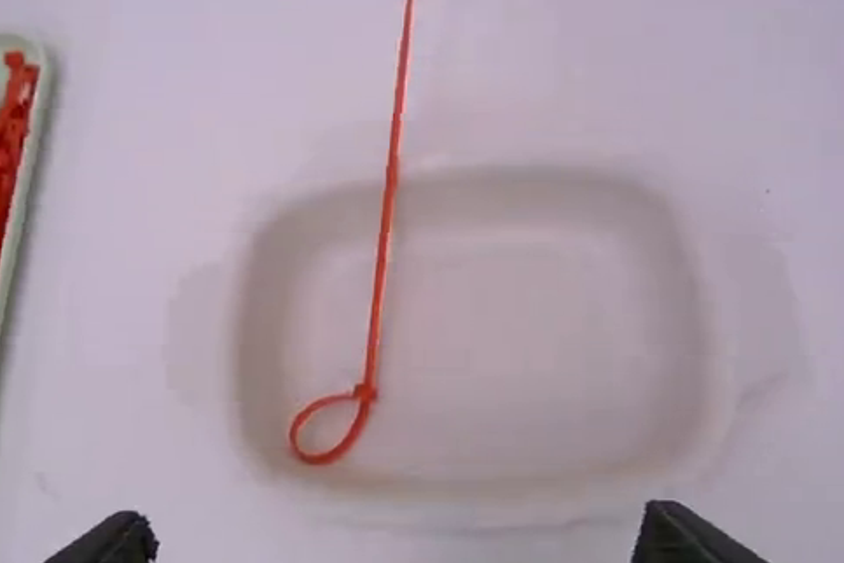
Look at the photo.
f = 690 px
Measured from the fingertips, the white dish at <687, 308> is 20.7 cm away.
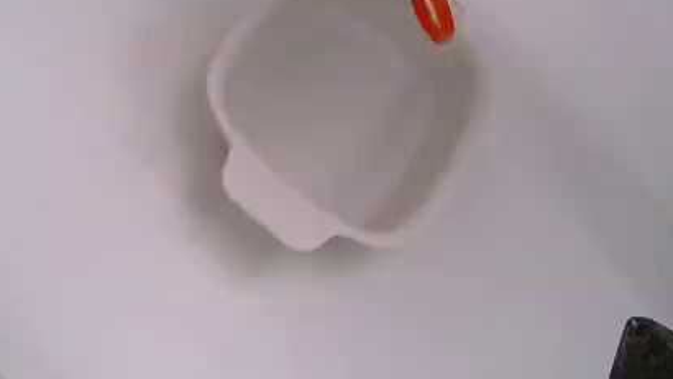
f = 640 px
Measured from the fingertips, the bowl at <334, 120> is 30.0 cm away.
